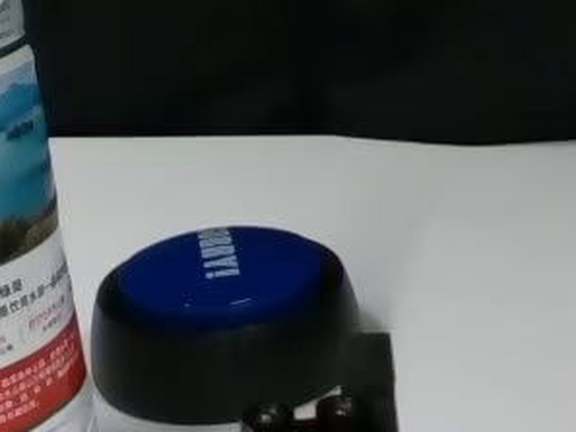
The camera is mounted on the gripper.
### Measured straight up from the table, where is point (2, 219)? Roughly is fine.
It's 9 centimeters up.

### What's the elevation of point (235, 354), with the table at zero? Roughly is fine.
It's 2 centimeters up.

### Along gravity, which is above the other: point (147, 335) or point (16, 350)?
Point (16, 350) is higher.

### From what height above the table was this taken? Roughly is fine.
The camera is at 18 centimeters.

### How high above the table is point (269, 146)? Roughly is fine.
It's 0 centimeters up.

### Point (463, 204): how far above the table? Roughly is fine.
Its height is 0 centimeters.

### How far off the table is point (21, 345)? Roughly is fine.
It's 6 centimeters up.

